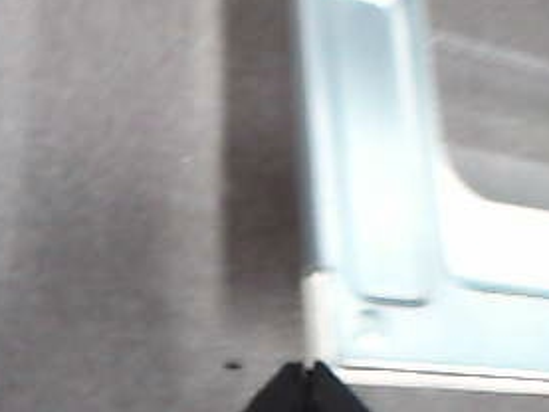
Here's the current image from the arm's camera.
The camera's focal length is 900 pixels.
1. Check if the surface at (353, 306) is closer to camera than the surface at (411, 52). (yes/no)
yes
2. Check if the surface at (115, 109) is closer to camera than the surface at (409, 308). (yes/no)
no
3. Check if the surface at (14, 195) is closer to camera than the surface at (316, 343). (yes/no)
no
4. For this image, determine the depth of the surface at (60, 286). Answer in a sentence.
In camera coordinates, the surface at (60, 286) has a depth of 19.3 cm.
